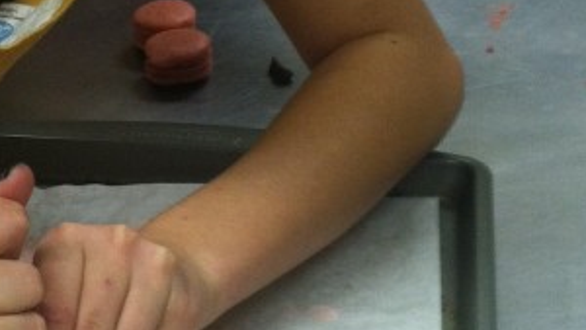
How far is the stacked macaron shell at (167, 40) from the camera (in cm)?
116.9
